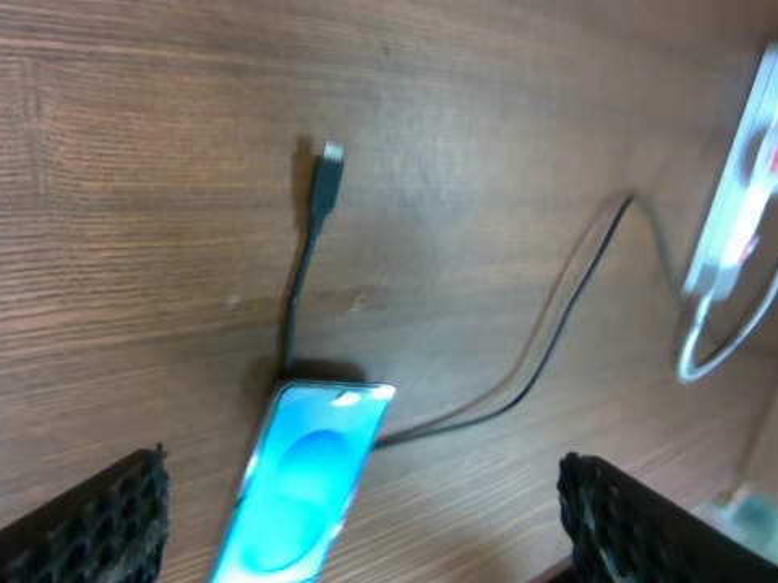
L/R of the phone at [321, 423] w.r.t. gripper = left
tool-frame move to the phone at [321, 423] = left: 0.027 m, down: 0.104 m and forward: 0.139 m
